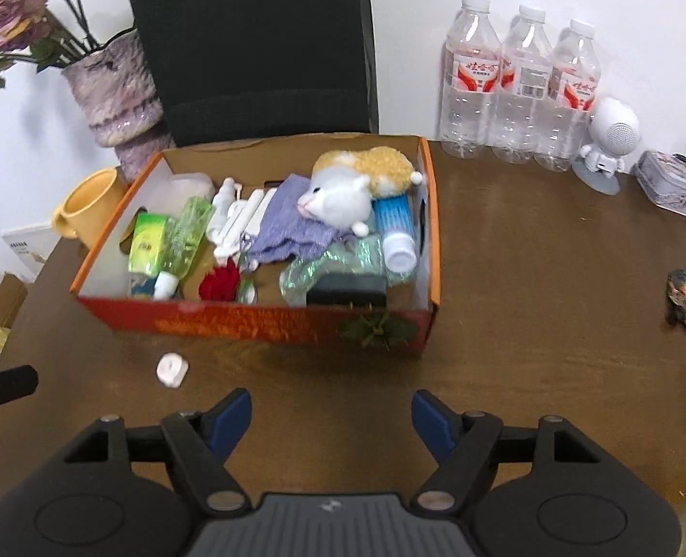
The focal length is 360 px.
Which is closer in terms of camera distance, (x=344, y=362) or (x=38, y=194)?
(x=344, y=362)

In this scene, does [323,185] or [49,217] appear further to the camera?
[49,217]

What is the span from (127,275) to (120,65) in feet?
0.90

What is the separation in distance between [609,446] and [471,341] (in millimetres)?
162

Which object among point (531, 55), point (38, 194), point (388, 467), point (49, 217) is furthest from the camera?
point (49, 217)

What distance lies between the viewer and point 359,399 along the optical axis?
266 millimetres

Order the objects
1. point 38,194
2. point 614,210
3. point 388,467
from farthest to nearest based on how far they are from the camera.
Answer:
point 38,194 → point 614,210 → point 388,467

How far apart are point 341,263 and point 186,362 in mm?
164

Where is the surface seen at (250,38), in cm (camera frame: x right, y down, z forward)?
(-9.1, -24.6, 29.5)

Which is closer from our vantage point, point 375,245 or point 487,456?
point 487,456

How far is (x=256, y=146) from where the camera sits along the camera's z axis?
15.51 inches

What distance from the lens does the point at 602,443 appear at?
0.712 feet

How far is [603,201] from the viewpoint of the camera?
0.39m

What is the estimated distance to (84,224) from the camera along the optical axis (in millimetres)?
361

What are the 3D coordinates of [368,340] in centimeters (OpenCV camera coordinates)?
(1.9, 4.7, 26.9)

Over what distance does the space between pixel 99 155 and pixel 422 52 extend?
60.4 centimetres

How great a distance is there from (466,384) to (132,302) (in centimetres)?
28.0

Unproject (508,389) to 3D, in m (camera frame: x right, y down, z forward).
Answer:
(0.135, 0.087, 0.258)

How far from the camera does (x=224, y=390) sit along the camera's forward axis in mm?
277

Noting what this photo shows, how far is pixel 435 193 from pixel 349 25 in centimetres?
18.1

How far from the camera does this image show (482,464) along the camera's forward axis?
0.07 meters

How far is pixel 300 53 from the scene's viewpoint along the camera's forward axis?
1.004 ft

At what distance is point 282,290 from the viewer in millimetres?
312
